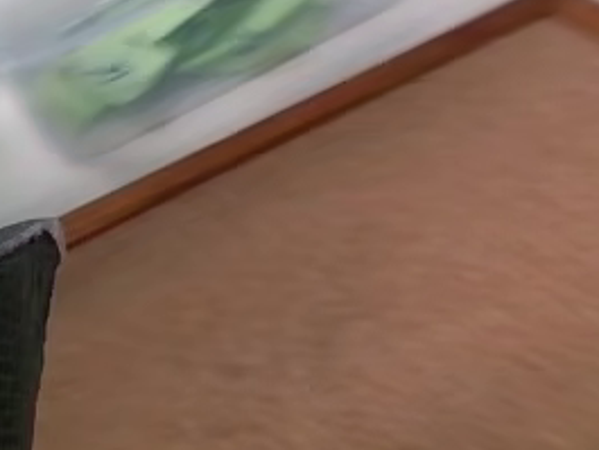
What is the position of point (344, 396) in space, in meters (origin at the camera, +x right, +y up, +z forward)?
(0.013, -0.047, 0.247)

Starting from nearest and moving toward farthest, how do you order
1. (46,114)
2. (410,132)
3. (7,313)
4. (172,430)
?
(7,313) < (172,430) < (410,132) < (46,114)

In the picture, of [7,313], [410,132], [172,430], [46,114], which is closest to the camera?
[7,313]

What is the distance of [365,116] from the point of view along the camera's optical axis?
1.123 ft

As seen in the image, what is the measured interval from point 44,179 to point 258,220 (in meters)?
0.11

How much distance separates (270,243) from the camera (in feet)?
0.99

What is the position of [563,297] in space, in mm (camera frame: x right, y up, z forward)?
(76, -21, 256)

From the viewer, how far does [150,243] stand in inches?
12.38

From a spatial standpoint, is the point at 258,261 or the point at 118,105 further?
the point at 118,105

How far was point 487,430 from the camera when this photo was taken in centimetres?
23.0

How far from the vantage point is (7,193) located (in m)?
0.36

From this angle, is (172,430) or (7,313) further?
(172,430)

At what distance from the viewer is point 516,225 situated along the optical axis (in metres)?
0.28

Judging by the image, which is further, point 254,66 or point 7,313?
point 254,66

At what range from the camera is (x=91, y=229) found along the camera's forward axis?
1.062 ft

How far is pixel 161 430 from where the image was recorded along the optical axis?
0.829 feet

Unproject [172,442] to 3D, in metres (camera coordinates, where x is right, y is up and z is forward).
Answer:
(-0.035, -0.060, 0.249)

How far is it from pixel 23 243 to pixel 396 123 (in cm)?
25.6

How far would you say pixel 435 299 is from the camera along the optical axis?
0.27 meters

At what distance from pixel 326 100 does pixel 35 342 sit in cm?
26.4

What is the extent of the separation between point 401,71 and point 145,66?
0.12m

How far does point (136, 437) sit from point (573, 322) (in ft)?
0.42

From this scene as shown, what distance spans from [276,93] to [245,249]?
0.10 meters
